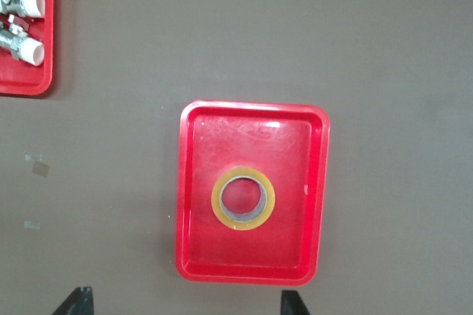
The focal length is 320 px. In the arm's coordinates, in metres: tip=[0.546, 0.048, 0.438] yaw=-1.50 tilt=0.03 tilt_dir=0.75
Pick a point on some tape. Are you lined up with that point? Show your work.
Tape: at (246, 221)
Spot straight below the gripper: (207, 190)
Error right in the image ≈ 0.069 m
Error up in the image ≈ -0.048 m
Image right, in the arm's axes = (cos(yaw), sin(yaw)) = (cos(-1.50), sin(-1.50)) = (0.071, -0.997)
Image up, in the arm's axes = (-sin(yaw), cos(yaw)) = (0.997, 0.071)
Move = error right × image right + error up × image up = 0.069 × (0.071, -0.997) + (-0.048) × (0.997, 0.071) = (-0.043, -0.072) m
Goal = tip + move = (0.546, 0.048) + (-0.043, -0.072) = (0.503, -0.024) m
Length of the move = √((-0.043)² + (-0.072)²) = 0.084 m
Lined up (within 0.02 m)? 0.084 ≥ 0.02, so no
